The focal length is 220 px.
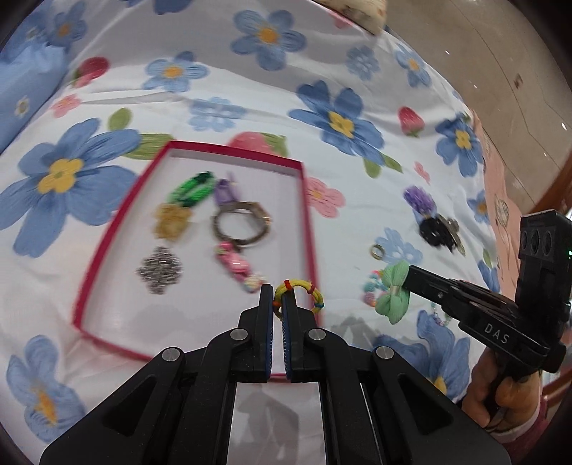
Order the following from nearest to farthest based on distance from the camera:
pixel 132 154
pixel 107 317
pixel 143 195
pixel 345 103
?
pixel 107 317 → pixel 143 195 → pixel 132 154 → pixel 345 103

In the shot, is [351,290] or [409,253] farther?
[409,253]

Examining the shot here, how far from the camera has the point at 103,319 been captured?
0.469ft

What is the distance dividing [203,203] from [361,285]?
218 millimetres

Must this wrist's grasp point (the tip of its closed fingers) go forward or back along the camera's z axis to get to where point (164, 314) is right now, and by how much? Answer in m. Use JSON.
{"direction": "forward", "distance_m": 0.039}

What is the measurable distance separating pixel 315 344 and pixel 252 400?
4.56 inches

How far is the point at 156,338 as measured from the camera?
15.4 cm

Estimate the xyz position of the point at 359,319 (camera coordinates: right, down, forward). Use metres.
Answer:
(0.090, 0.090, 0.215)

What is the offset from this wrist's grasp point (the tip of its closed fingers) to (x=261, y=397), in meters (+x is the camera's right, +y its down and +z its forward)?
(-0.011, 0.094, 0.011)

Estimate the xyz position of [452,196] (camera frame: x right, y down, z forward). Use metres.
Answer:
(0.606, -0.135, 0.570)

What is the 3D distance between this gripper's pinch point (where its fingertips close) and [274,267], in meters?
0.10

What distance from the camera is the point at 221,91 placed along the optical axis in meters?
0.39

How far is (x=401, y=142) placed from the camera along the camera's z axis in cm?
57.2

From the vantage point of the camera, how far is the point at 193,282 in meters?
0.20

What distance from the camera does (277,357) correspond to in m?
0.17

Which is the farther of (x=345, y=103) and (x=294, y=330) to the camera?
(x=345, y=103)

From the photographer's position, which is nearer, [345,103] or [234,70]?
[234,70]

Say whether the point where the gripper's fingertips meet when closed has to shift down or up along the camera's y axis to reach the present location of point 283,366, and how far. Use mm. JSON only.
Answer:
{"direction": "down", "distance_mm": 77}

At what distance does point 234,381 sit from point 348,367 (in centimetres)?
3.9

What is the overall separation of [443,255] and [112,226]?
1.737ft

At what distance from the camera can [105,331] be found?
138mm

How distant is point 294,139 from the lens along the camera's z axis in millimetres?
387

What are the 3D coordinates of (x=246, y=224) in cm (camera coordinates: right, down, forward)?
(-3.5, -1.4, 26.0)

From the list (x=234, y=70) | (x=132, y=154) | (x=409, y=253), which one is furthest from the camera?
(x=234, y=70)

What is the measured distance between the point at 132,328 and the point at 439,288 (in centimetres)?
25.3

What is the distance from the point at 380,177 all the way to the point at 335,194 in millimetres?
163

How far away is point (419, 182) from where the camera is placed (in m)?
0.52
